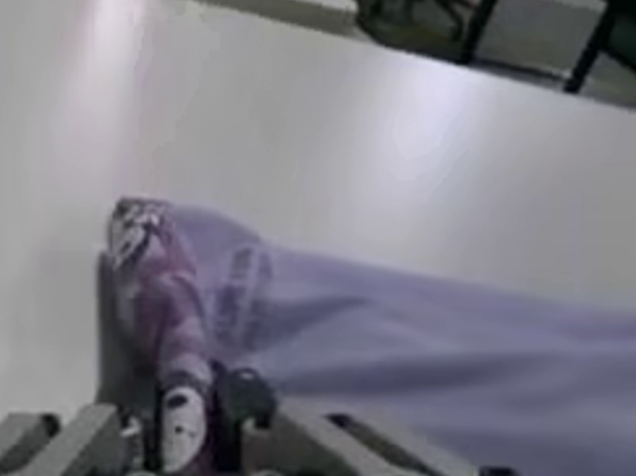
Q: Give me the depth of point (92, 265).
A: Approx. 26.7 cm.
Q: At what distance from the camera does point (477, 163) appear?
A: Approx. 44.8 cm.
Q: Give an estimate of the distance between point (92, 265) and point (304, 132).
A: Approx. 16.9 cm.
